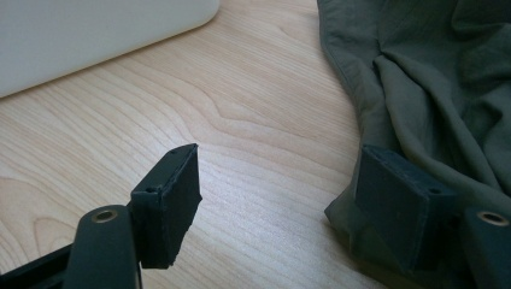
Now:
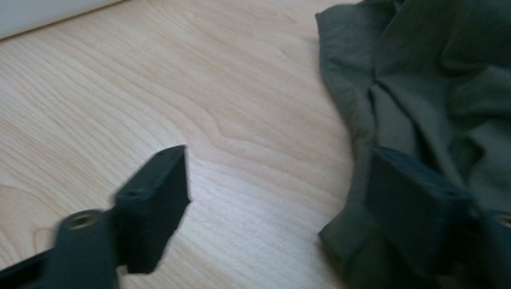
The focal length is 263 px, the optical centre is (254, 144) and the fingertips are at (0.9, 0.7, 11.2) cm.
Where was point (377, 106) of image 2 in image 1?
[383, 76]
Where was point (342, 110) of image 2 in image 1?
[346, 83]
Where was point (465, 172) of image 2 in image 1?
[481, 138]
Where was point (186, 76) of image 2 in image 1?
[182, 59]
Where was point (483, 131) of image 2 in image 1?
[500, 95]
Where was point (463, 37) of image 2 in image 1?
out of view
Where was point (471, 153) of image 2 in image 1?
[487, 117]
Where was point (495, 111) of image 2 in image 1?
out of view
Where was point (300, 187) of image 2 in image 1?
[304, 165]
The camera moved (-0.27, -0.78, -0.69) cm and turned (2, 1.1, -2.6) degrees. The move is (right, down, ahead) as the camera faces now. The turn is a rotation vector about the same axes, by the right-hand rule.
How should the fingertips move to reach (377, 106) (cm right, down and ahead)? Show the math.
Match in image 1: (383, 76)
Lens distortion: small
With the camera's turn undone = (383, 76) rotated by (-2, -1.1, 2.6) degrees = (378, 92)
Disparity in y = 92 - 106 = -14 px
Pixels from centre = 92 - 144 = -52 px
Depth = (focal length · move down - pixels from centre · move ahead) / disparity = (263 · (-0.78) - (-52) · (-0.69)) / (-14) = (-205.14 - 35.88) / (-14) = -241.02 / (-14) = 17.2 cm
Right of the camera = (x - centre x) · depth / focal length = (377 - 254) · 17.2 / 263 = 8.0 cm
Down from the camera = (y - centre y) · depth / focal length = (106 - 144) · 17.2 / 263 = -2.5 cm
Offset = (right, down, depth) - fingertips = (8.0, -2.5, 17.2) - (0.9, 0.7, 11.2) = (7.1, -3.2, 6.0) cm
If I closed now, would that point be between the fingertips? no
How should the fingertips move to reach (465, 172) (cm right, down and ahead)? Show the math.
Match in image 1: (481, 138)
Lens distortion: small, but the parallax is too slight for a reliable depth
Depth ≈ 13.7 cm
Right of the camera = (x - centre x) · depth / focal length = (465 - 254) · 13.7 / 263 = 11.0 cm
Down from the camera = (y - centre y) · depth / focal length = (172 - 144) · 13.7 / 263 = 1.5 cm
Offset = (right, down, depth) - fingertips = (11.0, 1.5, 13.7) - (0.9, 0.7, 11.2) = (10.1, 0.8, 2.5) cm
If I closed now, would that point be between the fingertips? no
